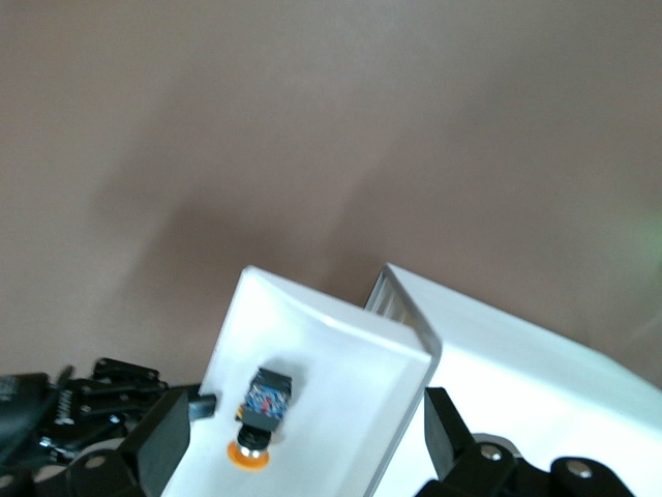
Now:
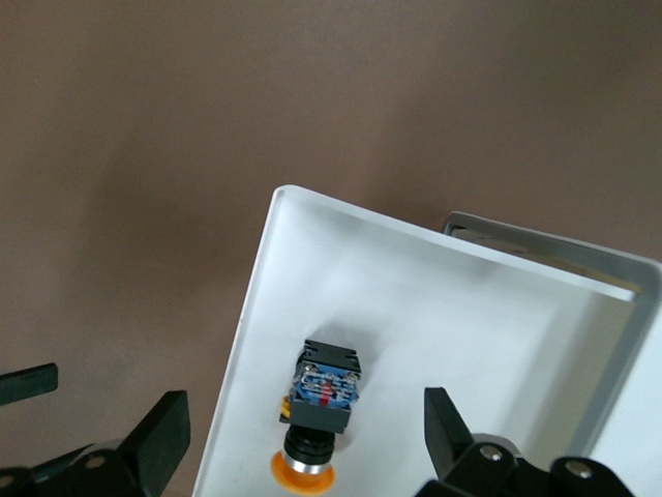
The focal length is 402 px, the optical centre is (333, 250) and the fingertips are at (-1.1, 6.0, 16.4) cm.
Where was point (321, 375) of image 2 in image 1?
[263, 393]
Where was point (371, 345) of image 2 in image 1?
[303, 374]
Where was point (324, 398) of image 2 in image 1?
[264, 408]
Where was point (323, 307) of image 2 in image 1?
[271, 346]
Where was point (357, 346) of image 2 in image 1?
[292, 374]
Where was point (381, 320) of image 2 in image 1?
[310, 358]
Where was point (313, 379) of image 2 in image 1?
[258, 395]
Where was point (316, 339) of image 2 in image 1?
[265, 367]
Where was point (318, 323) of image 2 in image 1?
[267, 356]
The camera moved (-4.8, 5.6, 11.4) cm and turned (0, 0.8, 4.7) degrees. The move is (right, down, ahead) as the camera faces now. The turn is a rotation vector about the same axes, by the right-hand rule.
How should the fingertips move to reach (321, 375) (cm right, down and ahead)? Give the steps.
In image 1: (263, 393)
Lens distortion: small
Corrected for the turn = (263, 393) rotated by (0, -0.8, -4.7) degrees = (269, 399)
Parallax in x = 269 - 321 = -52 px
Pixels from centre = 269 - 333 = -64 px
Depth = (focal length * move right - pixels from centre * move ahead) / parallax = (402 * (-4.8) - (-64) * 11.4) / (-52) = (-1929.6 - (-729.6)) / (-52) = -1200 / (-52) = 23.1 cm
Right of the camera = (x - centre x) * depth / focal length = (321 - 333) * 23.1 / 402 = -0.7 cm
Down from the camera = (y - centre y) * depth / focal length = (375 - 250) * 23.1 / 402 = 7.2 cm
From the fingertips = (right, down, depth) - fingertips = (-0.7, 7.2, 23.1) - (-1.1, 6.0, 16.4) = (0.4, 1.2, 6.7) cm
Would the fingertips close on that exact spot? no
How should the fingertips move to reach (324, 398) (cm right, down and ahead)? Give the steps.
In image 1: (264, 408)
Lens distortion: small
Corrected for the turn = (264, 408) rotated by (0, -0.8, -4.7) degrees = (271, 414)
Parallax in x = 271 - 324 = -53 px
Pixels from centre = 271 - 333 = -62 px
Depth = (focal length * move right - pixels from centre * move ahead) / parallax = (402 * (-4.8) - (-62) * 11.4) / (-53) = (-1929.6 - (-706.8)) / (-53) = -1222.8 / (-53) = 23.1 cm
Right of the camera = (x - centre x) * depth / focal length = (324 - 333) * 23.1 / 402 = -0.5 cm
Down from the camera = (y - centre y) * depth / focal length = (398 - 250) * 23.1 / 402 = 8.5 cm
From the fingertips = (right, down, depth) - fingertips = (-0.5, 8.5, 23.1) - (-1.1, 6.0, 16.4) = (0.6, 2.5, 6.7) cm
Would the fingertips close on that exact spot? no
